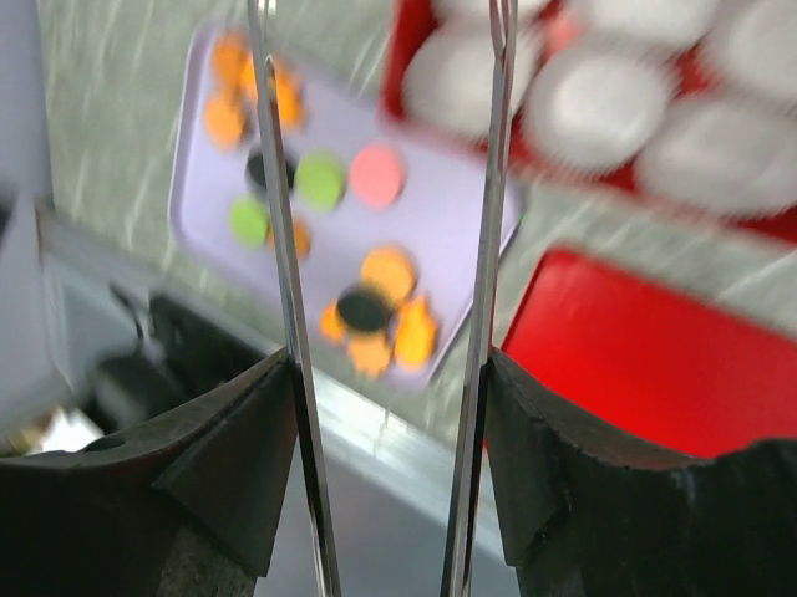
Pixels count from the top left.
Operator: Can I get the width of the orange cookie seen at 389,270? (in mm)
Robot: ~47 millimetres
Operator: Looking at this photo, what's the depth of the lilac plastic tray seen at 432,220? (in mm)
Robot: ~380 millimetres
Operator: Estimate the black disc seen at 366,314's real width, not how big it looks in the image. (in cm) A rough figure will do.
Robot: ~4 centimetres
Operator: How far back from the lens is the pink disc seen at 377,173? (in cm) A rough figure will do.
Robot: ~38 centimetres
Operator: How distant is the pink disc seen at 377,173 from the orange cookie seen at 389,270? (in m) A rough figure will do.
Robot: ~0.08 metres
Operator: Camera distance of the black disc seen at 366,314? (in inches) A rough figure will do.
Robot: ~16 inches
